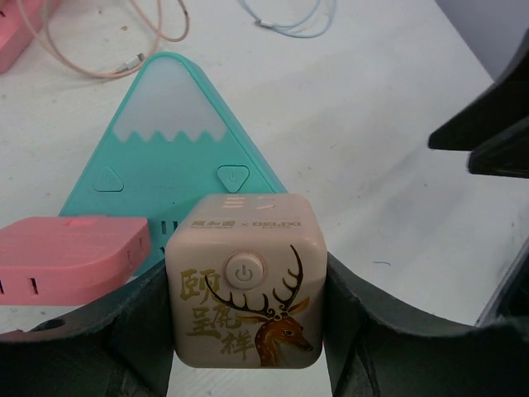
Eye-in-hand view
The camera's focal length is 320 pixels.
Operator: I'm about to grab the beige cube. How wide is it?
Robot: 53mm.
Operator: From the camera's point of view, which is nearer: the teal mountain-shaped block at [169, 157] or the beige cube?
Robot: The beige cube.
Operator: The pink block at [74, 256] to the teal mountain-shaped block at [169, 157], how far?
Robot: 65mm.
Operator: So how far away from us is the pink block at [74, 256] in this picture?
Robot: 121mm.
